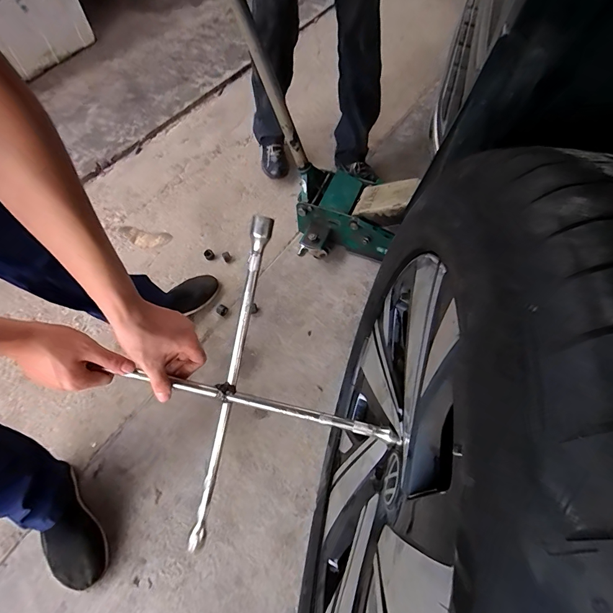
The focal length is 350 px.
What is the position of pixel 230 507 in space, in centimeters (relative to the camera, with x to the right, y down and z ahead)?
(-16.7, 44.1, 76.3)

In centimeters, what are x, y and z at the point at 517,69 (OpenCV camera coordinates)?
(23.9, -26.8, 39.4)

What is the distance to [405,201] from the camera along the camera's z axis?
0.897 m

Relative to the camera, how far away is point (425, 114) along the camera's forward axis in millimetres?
1409

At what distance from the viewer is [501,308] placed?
15.9cm

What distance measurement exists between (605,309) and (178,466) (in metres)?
0.872

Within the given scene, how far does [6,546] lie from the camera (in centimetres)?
73.4

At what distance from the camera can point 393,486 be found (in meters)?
0.413

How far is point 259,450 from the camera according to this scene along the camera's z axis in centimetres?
81.7

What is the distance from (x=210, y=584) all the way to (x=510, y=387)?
812 millimetres

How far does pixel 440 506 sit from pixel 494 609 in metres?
0.145

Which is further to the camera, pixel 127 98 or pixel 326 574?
pixel 127 98

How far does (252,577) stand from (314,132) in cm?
142.3

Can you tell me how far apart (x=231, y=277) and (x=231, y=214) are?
254mm

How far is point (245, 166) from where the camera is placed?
50.81 inches

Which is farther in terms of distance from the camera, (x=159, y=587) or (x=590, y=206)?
(x=159, y=587)

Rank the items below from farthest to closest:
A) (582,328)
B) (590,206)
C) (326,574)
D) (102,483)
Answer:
1. (102,483)
2. (326,574)
3. (590,206)
4. (582,328)

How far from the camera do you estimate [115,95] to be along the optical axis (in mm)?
1480

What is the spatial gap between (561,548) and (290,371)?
2.714ft

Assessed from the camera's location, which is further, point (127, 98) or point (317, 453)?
point (127, 98)

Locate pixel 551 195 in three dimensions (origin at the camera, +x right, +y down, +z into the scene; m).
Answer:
(0.124, -0.056, 0.176)

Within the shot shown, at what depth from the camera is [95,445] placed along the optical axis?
828mm

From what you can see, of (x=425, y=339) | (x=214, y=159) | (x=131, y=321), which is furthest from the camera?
(x=214, y=159)
